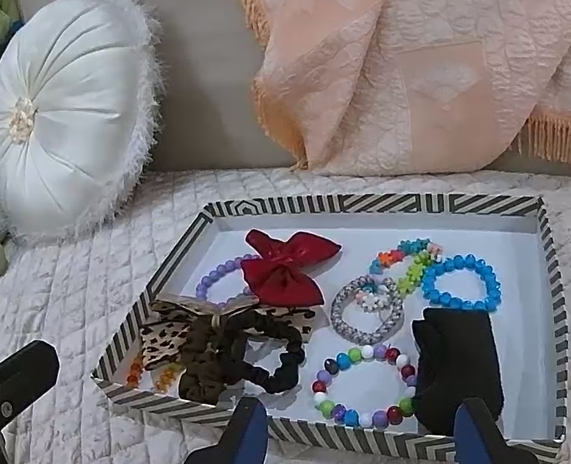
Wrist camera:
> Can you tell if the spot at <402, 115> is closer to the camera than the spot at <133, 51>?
yep
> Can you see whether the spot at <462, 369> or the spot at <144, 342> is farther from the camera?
spot at <144, 342>
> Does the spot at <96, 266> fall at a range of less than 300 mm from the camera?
nope
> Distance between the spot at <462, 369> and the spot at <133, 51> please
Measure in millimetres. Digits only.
540
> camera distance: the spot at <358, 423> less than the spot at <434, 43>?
yep
